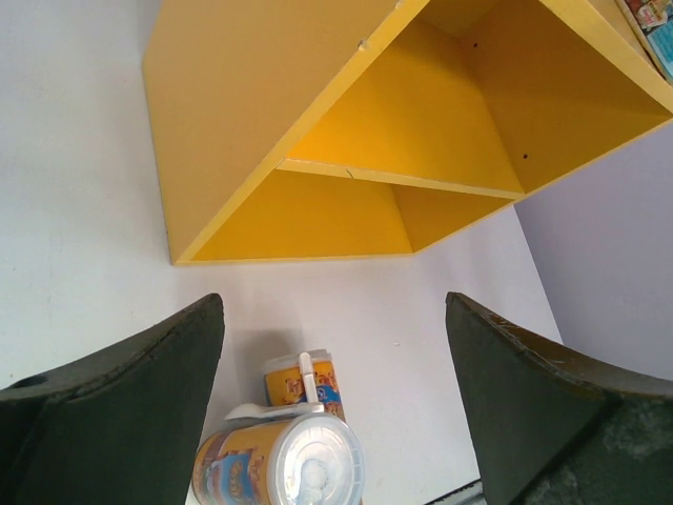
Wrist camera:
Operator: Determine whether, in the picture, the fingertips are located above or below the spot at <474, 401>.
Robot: Above.
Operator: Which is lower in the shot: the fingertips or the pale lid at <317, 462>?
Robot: The pale lid at <317, 462>.
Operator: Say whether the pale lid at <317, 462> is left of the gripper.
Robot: Yep.
